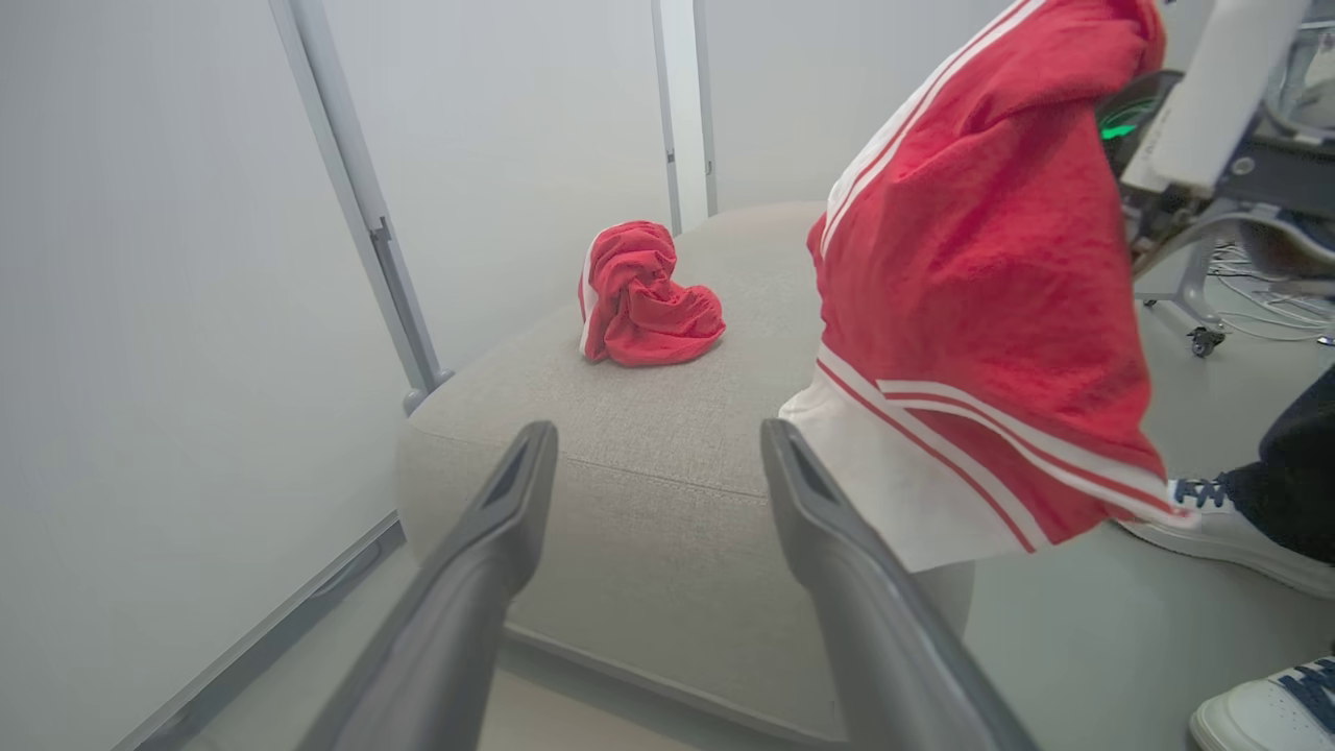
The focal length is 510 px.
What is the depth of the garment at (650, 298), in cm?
45.3
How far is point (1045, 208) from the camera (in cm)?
15.4
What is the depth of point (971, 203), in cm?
16.5
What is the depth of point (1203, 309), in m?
0.94
